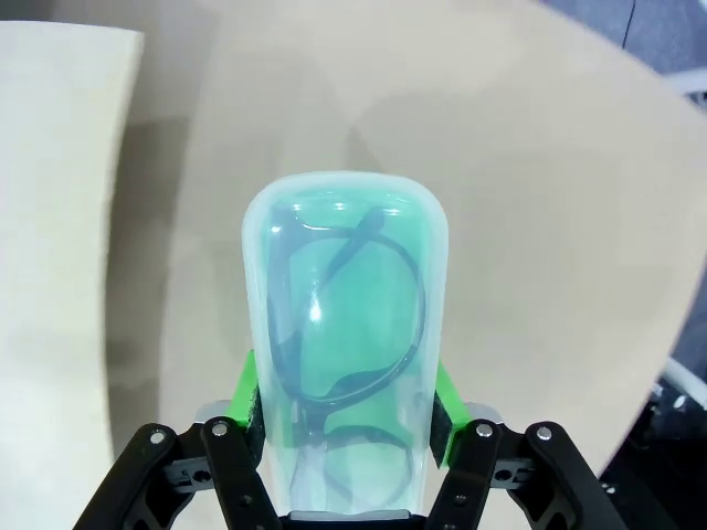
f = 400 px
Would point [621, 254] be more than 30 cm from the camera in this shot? no
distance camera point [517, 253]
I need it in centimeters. 20.5 cm
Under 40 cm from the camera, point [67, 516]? yes
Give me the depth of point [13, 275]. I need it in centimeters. 13.4 cm
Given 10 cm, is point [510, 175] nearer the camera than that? no
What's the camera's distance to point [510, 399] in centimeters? 23.2 cm
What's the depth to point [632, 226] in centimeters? 20.1 cm
